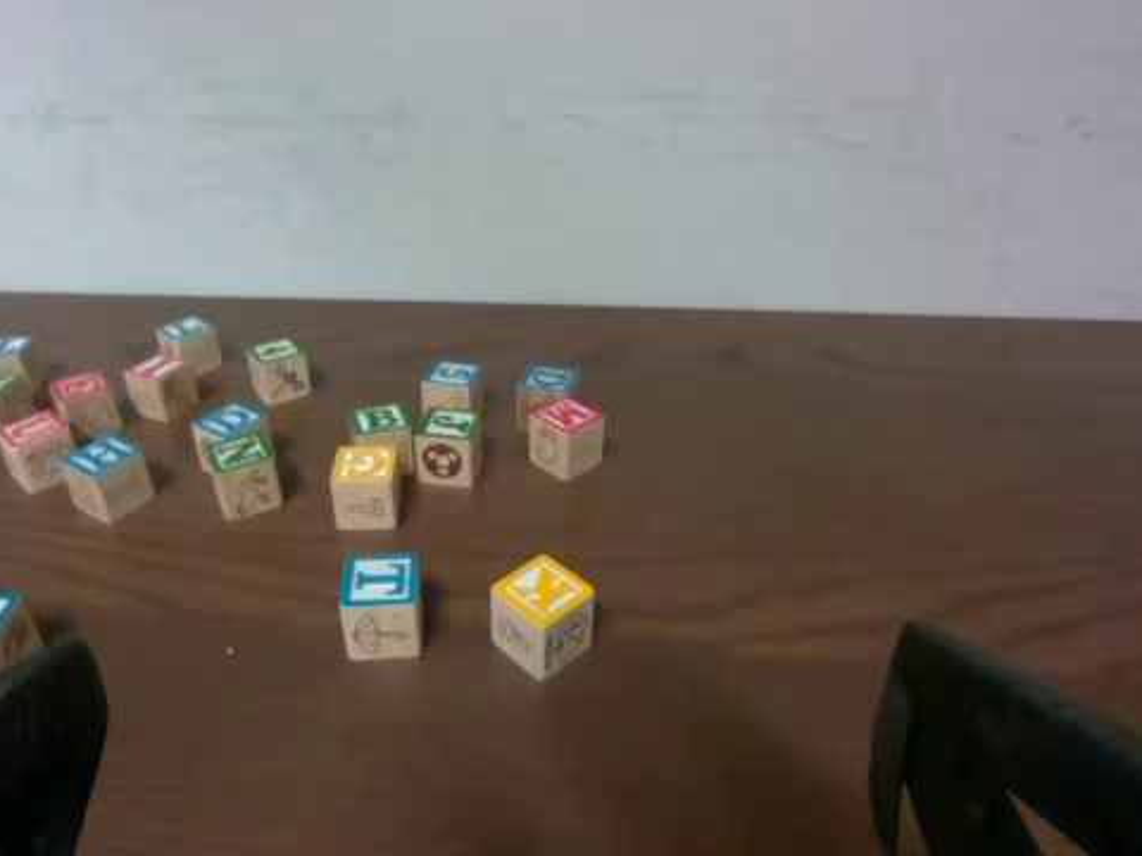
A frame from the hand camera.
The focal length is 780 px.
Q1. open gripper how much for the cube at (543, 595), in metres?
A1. Roughly 0.044 m

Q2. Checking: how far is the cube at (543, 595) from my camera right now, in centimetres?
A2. Roughly 30.0 cm

